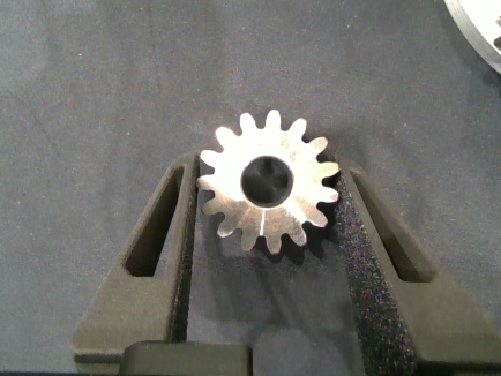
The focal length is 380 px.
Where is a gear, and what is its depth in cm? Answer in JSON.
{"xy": [269, 151], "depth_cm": 10.7}
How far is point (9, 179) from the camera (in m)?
0.140
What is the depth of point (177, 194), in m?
0.109
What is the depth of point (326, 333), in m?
0.135
